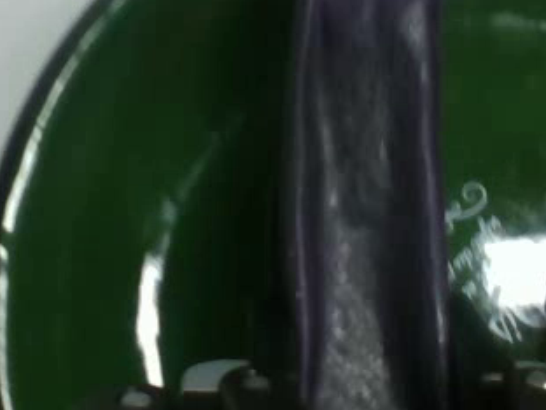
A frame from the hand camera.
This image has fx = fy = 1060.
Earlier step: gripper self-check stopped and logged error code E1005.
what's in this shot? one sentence A close, blurry view of a long, shiny dark purple object over a glossy green plate with a dark rim.
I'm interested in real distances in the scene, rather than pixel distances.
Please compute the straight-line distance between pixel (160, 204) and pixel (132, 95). Pixel (132, 95) lies at a distance from pixel (160, 204) of about 0.03 meters.
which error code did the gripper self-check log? E1005
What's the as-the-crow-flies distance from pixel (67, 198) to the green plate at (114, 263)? A straight line from pixel (67, 198) to the green plate at (114, 263) would be 0.02 meters long.
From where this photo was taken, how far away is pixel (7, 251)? The image puts pixel (7, 251) at a depth of 0.21 meters.
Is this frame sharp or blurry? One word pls Blurry
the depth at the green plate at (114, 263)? The distance from the camera to the green plate at (114, 263) comes out to 0.23 meters.
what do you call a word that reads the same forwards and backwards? A palindrome
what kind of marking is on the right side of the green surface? Pale, curly swirl design
